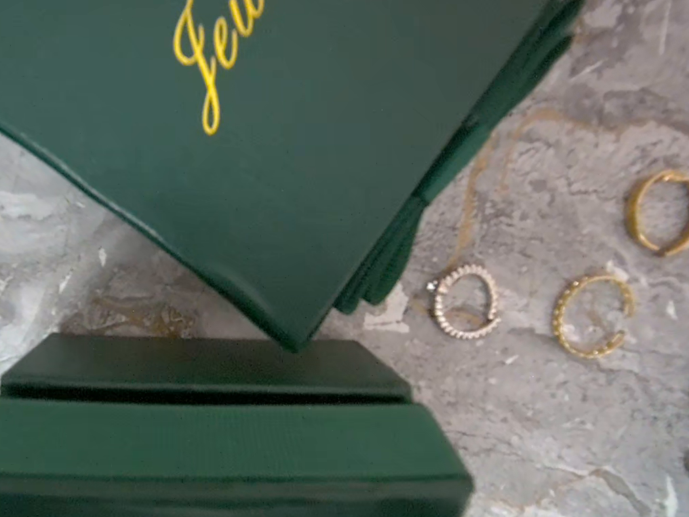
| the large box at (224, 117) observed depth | 3.1 in. |
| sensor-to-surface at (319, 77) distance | 3.2 in. |
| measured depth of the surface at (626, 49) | 5.5 in. |
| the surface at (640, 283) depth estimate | 5.9 in. |
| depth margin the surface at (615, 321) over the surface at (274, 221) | 2.6 in. |
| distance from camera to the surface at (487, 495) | 5.7 in. |
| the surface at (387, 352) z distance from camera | 5.1 in. |
